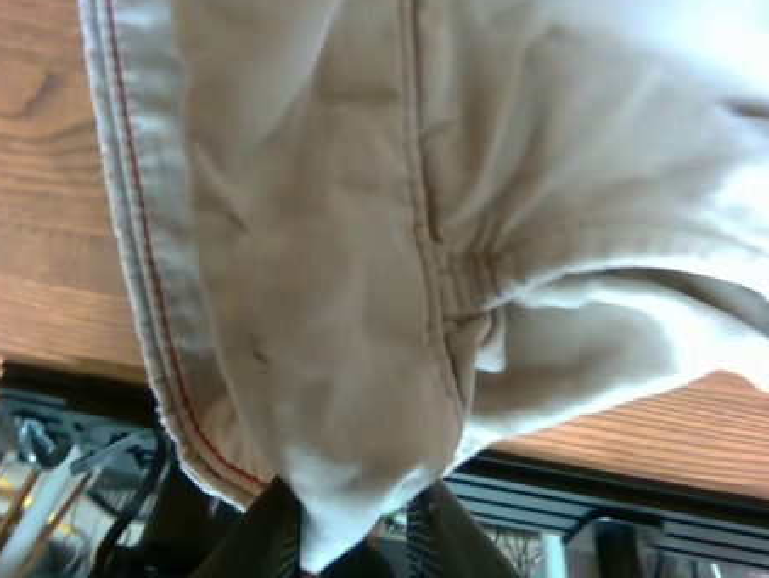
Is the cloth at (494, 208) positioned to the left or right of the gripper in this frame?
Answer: right
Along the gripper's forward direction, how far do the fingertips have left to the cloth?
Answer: 11.3 cm
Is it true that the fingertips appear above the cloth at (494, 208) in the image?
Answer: no
